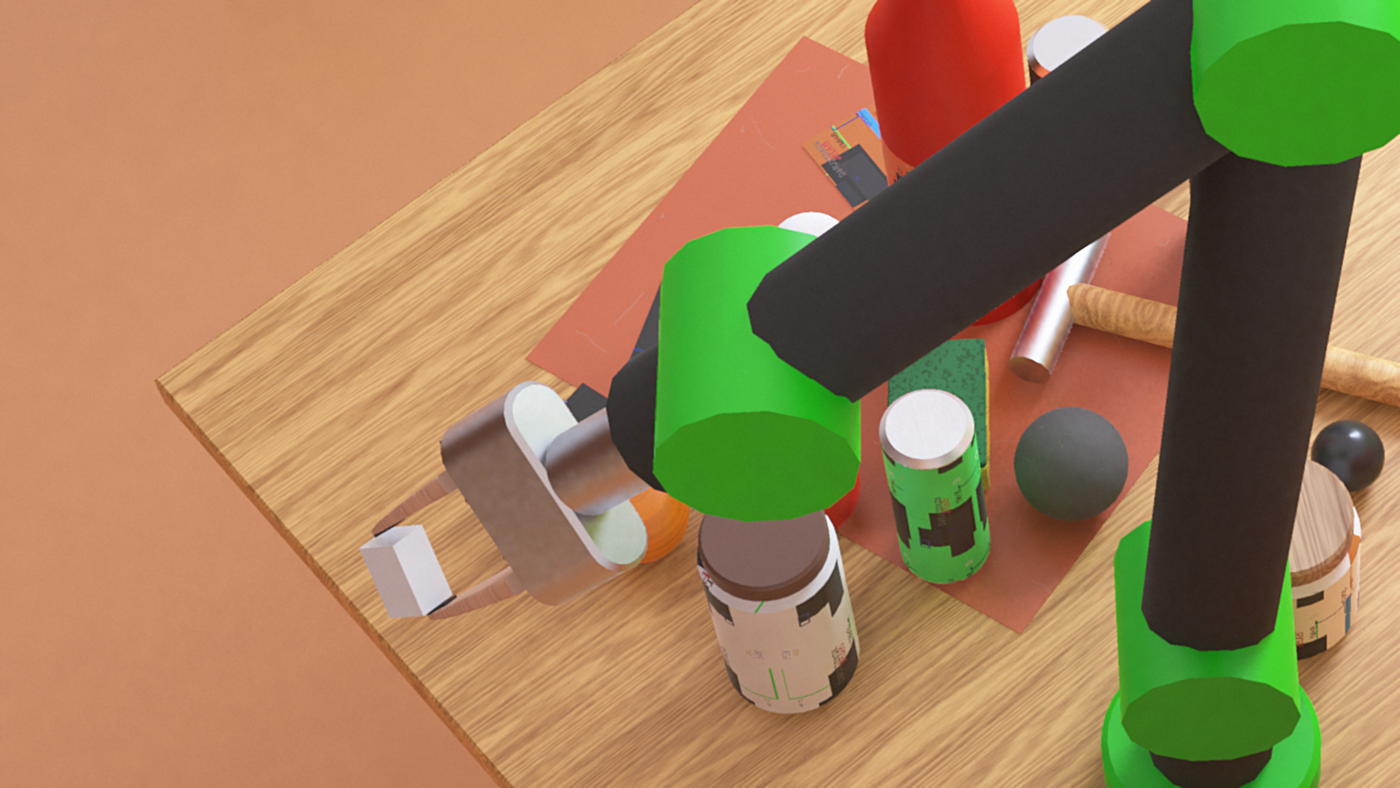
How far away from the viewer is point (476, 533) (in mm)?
2116

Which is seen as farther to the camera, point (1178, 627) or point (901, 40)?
point (901, 40)

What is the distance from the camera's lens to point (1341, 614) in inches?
77.30

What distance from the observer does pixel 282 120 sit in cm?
337.7

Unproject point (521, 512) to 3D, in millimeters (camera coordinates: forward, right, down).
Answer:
(1694, -86, 57)

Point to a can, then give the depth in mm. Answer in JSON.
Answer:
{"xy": [935, 485], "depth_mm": 1955}

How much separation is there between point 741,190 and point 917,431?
1.089ft

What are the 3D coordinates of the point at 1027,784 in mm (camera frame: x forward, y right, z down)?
(1970, 184, 220)

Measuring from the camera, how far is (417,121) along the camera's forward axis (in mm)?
3352

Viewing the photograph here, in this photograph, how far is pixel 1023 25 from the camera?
7.459ft

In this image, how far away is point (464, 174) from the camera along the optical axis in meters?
2.271

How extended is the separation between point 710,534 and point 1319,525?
13.18 inches

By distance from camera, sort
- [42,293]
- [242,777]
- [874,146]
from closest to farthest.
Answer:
[874,146], [242,777], [42,293]

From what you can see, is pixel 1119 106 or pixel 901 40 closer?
pixel 1119 106

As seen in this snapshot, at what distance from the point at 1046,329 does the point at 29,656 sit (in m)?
1.285

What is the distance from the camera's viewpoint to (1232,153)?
145.4 cm

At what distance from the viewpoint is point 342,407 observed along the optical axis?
218.2cm

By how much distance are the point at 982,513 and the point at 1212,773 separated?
0.215 metres
